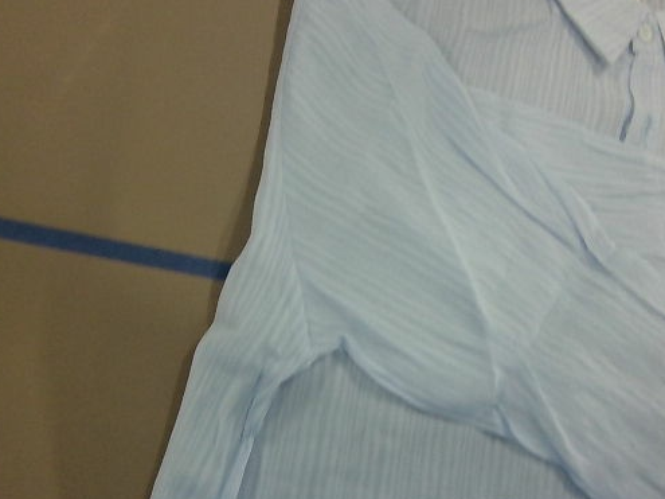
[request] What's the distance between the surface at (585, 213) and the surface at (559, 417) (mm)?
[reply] 118
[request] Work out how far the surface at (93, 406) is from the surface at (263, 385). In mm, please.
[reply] 79
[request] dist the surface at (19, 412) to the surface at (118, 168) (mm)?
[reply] 127
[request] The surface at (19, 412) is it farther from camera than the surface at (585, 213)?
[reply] Nope
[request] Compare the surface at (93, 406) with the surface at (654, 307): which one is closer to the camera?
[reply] surface at (93, 406)
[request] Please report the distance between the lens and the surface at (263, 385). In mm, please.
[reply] 300
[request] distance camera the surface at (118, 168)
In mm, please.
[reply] 319
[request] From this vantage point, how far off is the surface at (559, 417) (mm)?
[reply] 338
